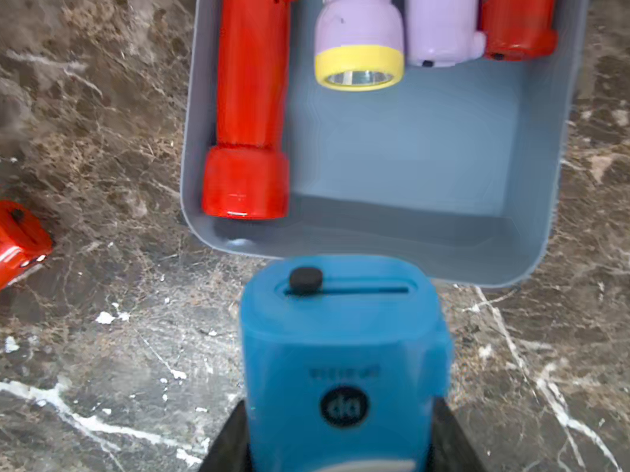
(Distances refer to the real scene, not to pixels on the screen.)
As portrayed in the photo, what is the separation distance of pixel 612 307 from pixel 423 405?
0.773ft

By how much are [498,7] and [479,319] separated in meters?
0.167

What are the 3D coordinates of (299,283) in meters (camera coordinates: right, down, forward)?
(-0.003, 0.008, 0.077)

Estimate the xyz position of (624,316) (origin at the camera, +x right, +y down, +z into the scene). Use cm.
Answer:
(19.2, 4.6, 24.1)

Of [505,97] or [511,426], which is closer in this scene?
[505,97]

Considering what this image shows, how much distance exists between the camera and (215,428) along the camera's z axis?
0.901 feet

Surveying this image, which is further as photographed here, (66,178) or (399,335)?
(66,178)

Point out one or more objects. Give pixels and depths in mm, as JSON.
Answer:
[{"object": "blue flashlight", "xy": [338, 349], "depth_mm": 68}, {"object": "storage tray", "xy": [418, 146], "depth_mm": 228}]

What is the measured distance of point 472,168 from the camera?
0.228m

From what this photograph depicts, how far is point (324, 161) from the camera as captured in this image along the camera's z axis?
0.234 m

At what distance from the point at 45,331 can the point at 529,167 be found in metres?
0.306

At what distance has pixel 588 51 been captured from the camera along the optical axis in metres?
0.212

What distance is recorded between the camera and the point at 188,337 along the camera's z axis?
0.264 metres

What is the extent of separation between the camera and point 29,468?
0.289m

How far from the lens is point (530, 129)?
20.9cm

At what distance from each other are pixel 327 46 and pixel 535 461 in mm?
271

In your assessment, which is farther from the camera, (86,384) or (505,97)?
(86,384)

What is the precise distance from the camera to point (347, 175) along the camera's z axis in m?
0.234
